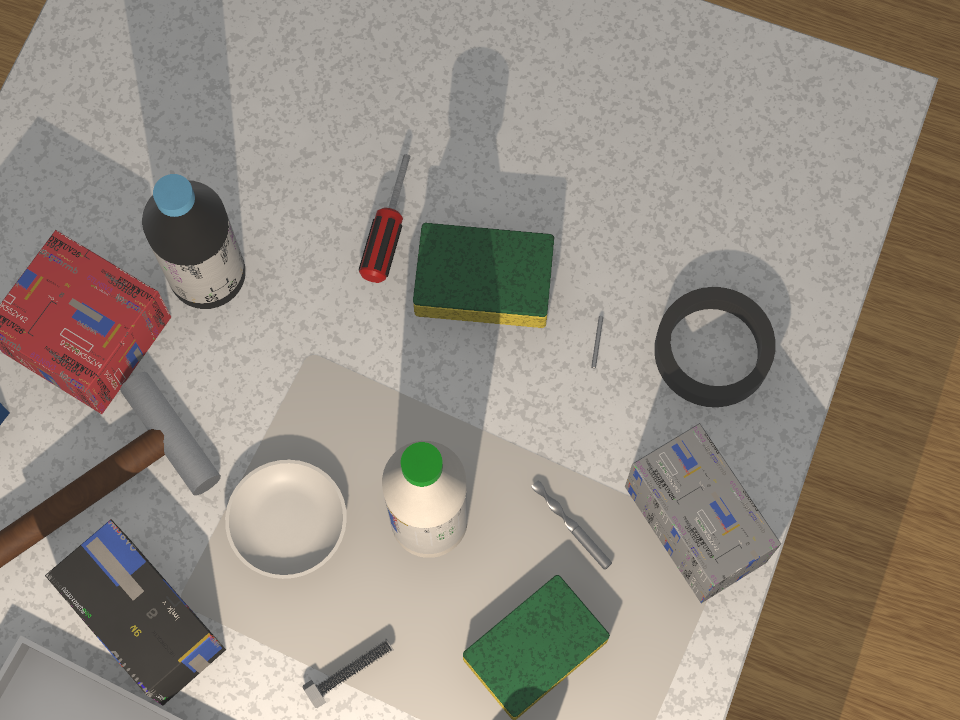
sensor-to-screwdriver @ (x=384, y=235) distance	147 centimetres
Euclidean the box @ (x=701, y=513)–point (x=137, y=653)	44 centimetres
d(point (x=881, y=224), the screwdriver @ (x=384, y=235))	43 centimetres
camera-to-point (x=680, y=541) distance	135 centimetres
viewer distance to the box @ (x=701, y=513)	134 centimetres
point (x=881, y=224) z-depth	150 centimetres
larger camera distance point (x=49, y=611) or point (x=753, y=719)	point (x=753, y=719)
